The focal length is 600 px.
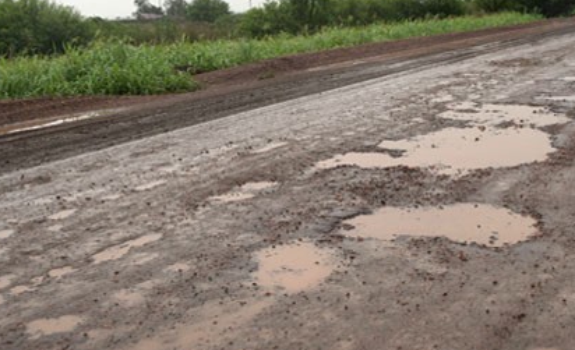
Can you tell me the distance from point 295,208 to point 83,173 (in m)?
2.49

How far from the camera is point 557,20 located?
38.3 meters

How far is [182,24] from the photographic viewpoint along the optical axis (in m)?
38.8

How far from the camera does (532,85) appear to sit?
32.6ft

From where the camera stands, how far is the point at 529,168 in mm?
5324

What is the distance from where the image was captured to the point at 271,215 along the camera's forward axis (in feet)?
14.6

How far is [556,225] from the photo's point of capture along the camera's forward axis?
400cm

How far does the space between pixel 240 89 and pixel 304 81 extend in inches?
55.3

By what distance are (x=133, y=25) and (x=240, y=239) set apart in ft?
124

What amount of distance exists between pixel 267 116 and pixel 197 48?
32.5ft

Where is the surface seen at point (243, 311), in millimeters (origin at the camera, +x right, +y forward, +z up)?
(-223, 3062, -697)

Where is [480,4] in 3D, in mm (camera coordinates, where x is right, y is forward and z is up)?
(15152, 46718, 13344)

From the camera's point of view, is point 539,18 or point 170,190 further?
point 539,18

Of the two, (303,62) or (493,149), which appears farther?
(303,62)

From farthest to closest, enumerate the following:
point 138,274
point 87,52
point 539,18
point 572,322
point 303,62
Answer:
point 539,18 > point 303,62 > point 87,52 > point 138,274 > point 572,322

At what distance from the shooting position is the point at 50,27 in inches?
1353

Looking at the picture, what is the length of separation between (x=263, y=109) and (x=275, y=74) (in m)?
5.65

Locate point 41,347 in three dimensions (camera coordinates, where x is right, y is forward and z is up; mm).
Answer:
(-1148, 2831, -807)

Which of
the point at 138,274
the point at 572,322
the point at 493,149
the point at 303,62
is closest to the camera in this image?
the point at 572,322

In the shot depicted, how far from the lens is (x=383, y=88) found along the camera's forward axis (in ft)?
34.6

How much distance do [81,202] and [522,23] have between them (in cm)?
3559

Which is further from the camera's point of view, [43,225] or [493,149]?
[493,149]

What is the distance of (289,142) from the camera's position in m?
6.76
